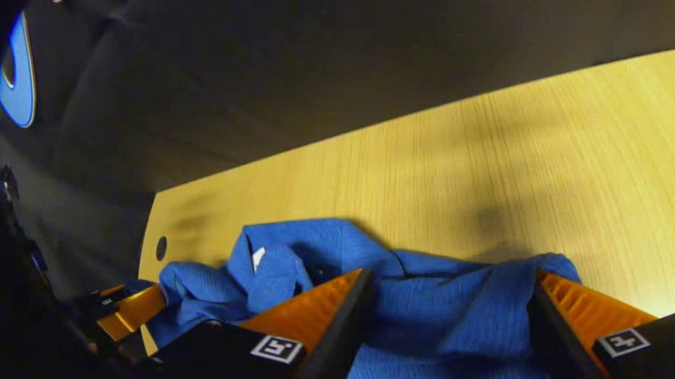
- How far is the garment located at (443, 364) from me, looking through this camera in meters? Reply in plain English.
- The camera sees the garment located at (443, 364) at a depth of 0.136 m.
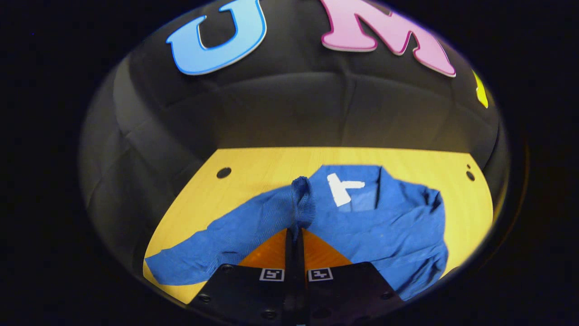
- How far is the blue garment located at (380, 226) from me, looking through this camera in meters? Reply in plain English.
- The camera sees the blue garment located at (380, 226) at a depth of 0.206 m.
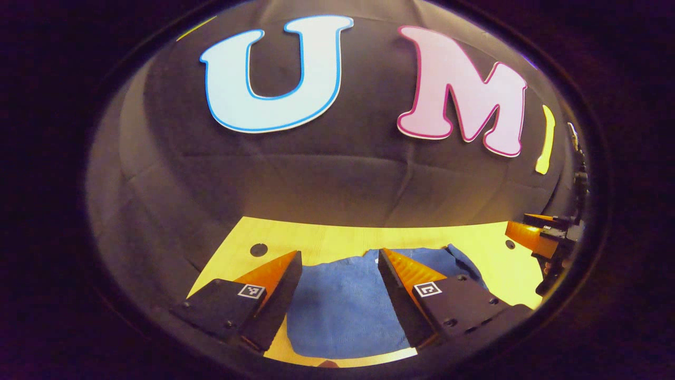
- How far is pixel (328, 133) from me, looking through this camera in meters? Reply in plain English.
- The camera sees pixel (328, 133) at a depth of 0.273 m.
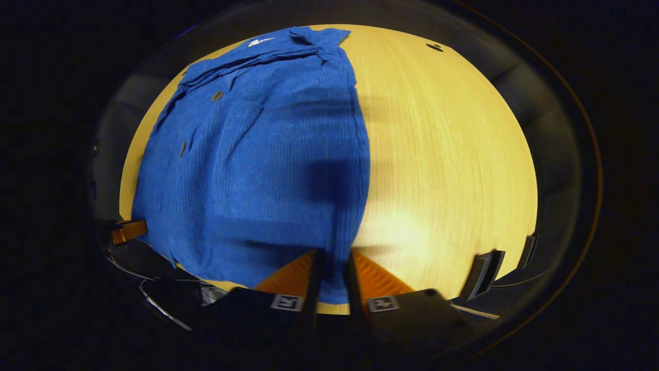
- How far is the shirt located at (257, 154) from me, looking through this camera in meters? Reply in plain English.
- The camera sees the shirt located at (257, 154) at a depth of 0.147 m.
